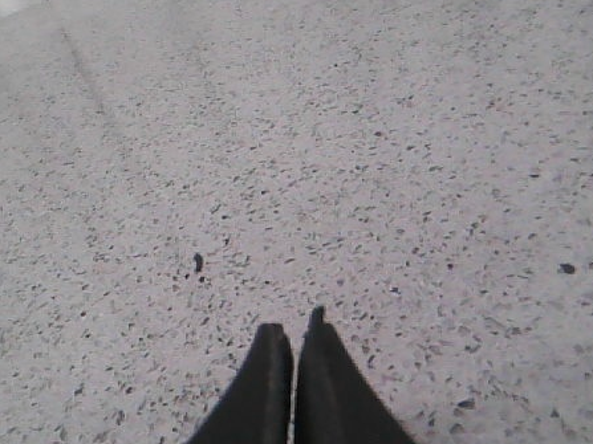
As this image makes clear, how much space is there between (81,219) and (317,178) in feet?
0.33

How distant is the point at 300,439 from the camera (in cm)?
10.3

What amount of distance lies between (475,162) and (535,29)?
9.0cm

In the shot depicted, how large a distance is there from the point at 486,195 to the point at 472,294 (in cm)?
4.1

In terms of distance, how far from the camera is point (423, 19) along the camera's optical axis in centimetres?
31.0

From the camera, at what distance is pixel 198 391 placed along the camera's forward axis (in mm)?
180

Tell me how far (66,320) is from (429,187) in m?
0.13

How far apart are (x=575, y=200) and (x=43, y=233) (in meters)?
0.20

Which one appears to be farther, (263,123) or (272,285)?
(263,123)

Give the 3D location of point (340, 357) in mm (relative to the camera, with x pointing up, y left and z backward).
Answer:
(-21, -7, -101)

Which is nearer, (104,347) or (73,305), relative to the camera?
(104,347)

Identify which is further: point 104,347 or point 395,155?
point 395,155

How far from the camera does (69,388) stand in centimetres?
19.6

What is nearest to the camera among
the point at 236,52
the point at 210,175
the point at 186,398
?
the point at 186,398

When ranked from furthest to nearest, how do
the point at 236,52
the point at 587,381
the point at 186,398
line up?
1. the point at 236,52
2. the point at 186,398
3. the point at 587,381

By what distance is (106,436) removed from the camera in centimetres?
17.8

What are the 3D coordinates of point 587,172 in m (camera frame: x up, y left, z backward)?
(0.015, -0.087, -0.197)

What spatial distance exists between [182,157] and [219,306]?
9.9 cm

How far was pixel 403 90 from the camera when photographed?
0.27m

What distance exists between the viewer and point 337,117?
0.27 m

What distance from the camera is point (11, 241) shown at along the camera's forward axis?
0.27 meters

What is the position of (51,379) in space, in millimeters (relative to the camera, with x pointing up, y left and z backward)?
(-47, 74, -201)

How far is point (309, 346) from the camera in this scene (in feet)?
0.34
